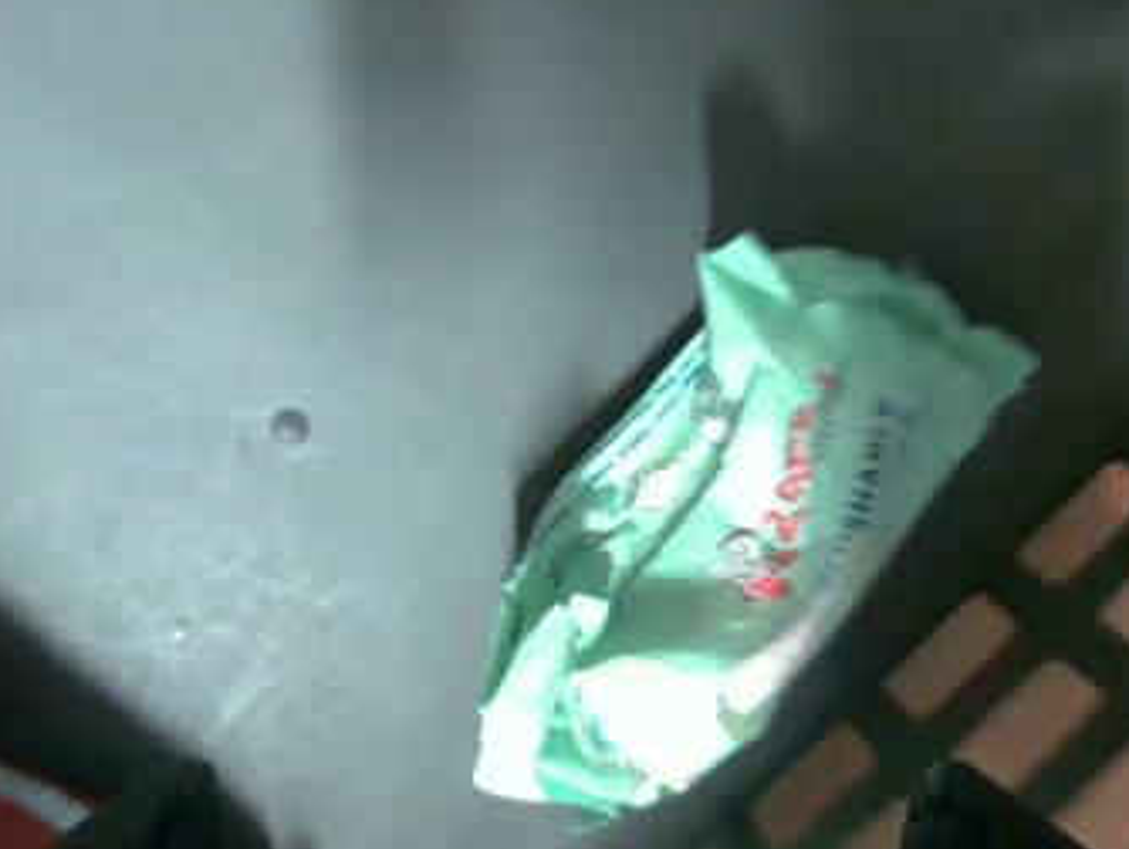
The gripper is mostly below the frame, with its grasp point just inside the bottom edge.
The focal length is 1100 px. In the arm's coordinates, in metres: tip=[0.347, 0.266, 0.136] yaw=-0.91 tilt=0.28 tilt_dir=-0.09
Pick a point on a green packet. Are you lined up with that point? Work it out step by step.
Green packet: at (725, 525)
Where the gripper would land: (440, 459)
Gap right in the picture ≈ 0.043 m
Gap up in the picture ≈ -0.003 m
Picture right, in the arm's axes = (cos(yaw), sin(yaw)) = (cos(-0.91), sin(-0.91)) = (0.614, -0.790)
Picture up, in the arm's axes = (-sin(yaw), cos(yaw)) = (0.790, 0.614)
Move = gap right × picture right + gap up × picture up = 0.043 × (0.614, -0.790) + (-0.003) × (0.790, 0.614) = (0.024, -0.036) m
New position = tip + move = (0.347, 0.266) + (0.024, -0.036) = (0.371, 0.230) m
Distance to move = √(0.024² + (-0.036)²) = 0.043 m
Lined up (within 0.02 m)? 0.043 ≥ 0.02, so no
